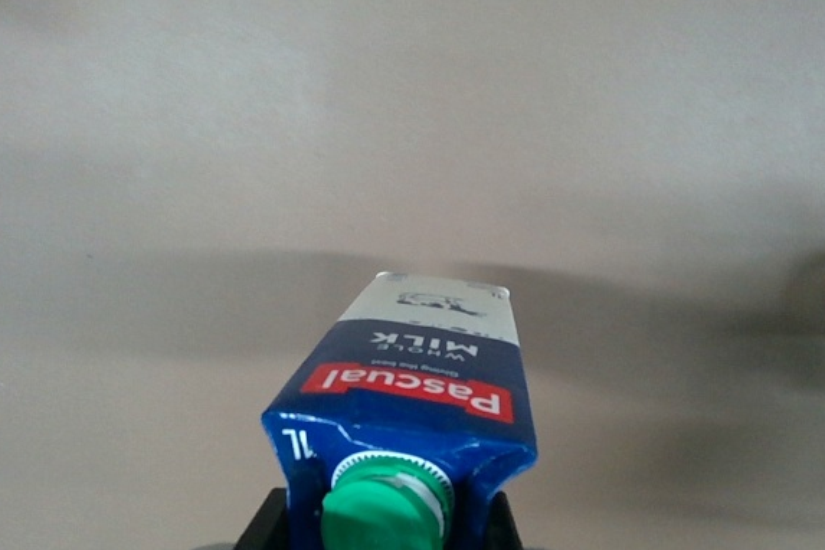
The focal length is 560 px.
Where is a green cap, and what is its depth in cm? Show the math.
Position in the image: (386, 514)
Endpoints: (323, 538), (444, 538)
Apparent size = 444 - 323 = 121 px
True size ≈ 2.9 cm
Depth = focal length * true size / apparent size = 560 * 2.9 / 121 = 13.4 cm
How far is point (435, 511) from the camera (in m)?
0.129
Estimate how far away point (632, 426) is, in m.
0.471
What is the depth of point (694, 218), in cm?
41.4
